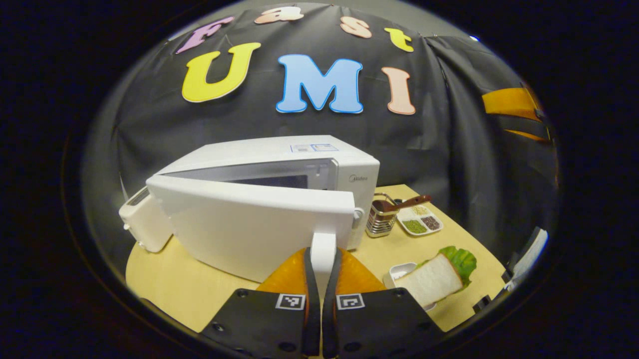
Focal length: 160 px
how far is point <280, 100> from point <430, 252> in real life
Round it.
around 0.77 m
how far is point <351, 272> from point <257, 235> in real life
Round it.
around 0.10 m
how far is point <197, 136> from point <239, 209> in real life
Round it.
around 0.55 m
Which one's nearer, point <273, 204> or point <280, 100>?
point <273, 204>
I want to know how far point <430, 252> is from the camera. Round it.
around 0.35 m
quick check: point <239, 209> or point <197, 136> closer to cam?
point <239, 209>
